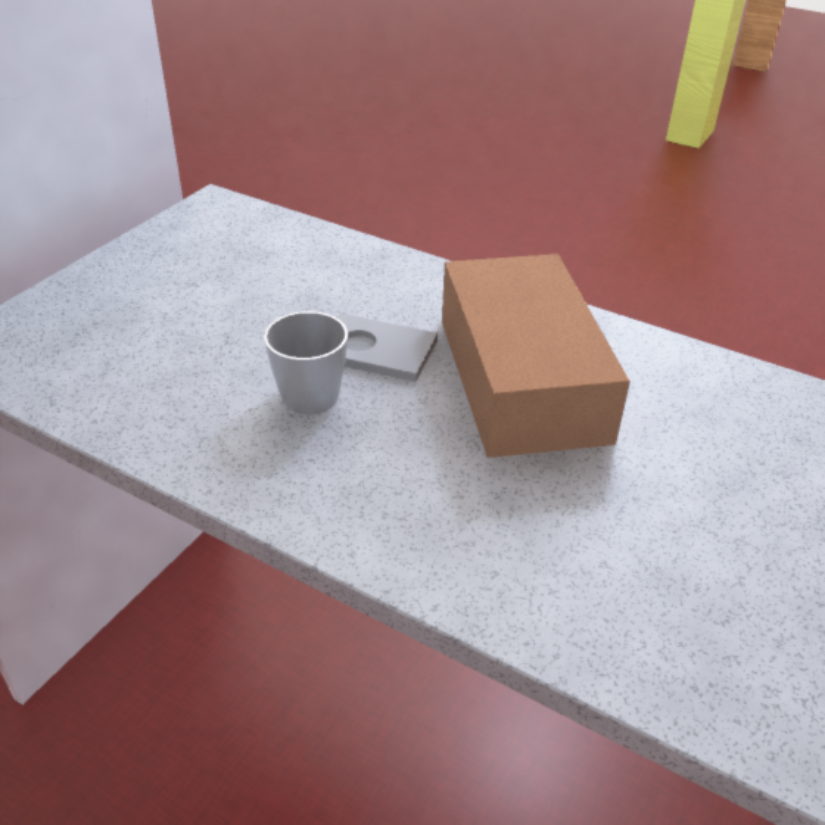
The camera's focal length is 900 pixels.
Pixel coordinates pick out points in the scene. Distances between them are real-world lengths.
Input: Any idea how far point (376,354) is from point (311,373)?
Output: 12.9 centimeters
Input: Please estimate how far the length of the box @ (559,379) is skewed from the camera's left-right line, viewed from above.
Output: 80 degrees
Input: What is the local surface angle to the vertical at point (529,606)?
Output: 90 degrees
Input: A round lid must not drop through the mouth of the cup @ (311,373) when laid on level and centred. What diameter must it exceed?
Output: 8.0 centimeters
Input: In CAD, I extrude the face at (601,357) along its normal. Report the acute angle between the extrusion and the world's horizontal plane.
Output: 90 degrees
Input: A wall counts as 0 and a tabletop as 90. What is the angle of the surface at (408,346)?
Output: 90 degrees
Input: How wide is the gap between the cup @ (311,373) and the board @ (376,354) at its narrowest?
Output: 2.9 centimeters
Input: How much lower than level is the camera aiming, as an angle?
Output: 40 degrees
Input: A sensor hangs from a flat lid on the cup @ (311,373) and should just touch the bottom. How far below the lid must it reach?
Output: 7.8 centimeters
